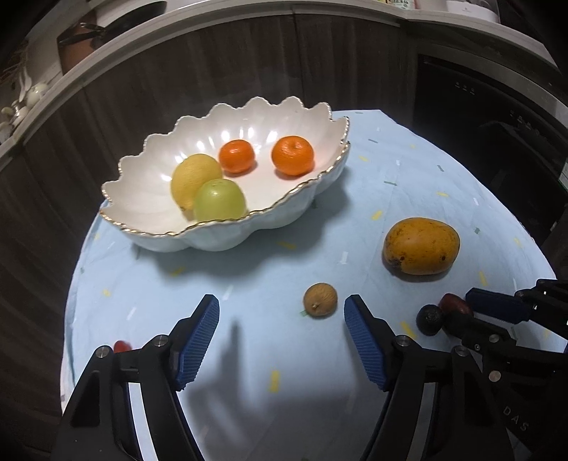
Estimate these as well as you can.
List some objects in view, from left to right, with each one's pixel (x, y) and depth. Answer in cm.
small red fruit: [120, 345], 12.5 cm
white scalloped bowl: [142, 205], 21.8 cm
yellow lemon: [197, 169], 19.0 cm
green grape: [218, 199], 16.9 cm
brown longan fruit: [320, 299], 13.3 cm
dark blueberry: [430, 320], 11.6 cm

